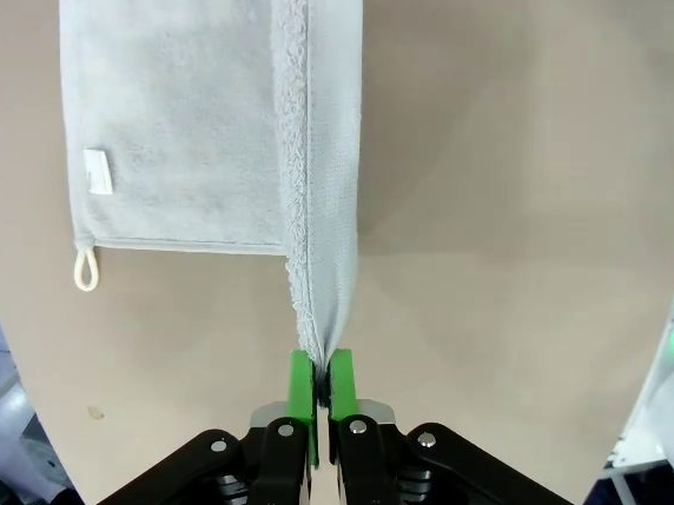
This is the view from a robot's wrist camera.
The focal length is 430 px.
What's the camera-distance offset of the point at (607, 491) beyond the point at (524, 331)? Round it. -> 1.11 m.
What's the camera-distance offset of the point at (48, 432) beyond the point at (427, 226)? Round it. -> 0.13 m.
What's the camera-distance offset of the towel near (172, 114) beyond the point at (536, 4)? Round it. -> 0.04 m.
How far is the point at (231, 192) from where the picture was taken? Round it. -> 0.26 m.
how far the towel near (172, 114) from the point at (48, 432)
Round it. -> 0.40 m.
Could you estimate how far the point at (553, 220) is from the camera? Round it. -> 0.24 m.
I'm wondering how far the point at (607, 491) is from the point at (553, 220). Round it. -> 1.86 m.
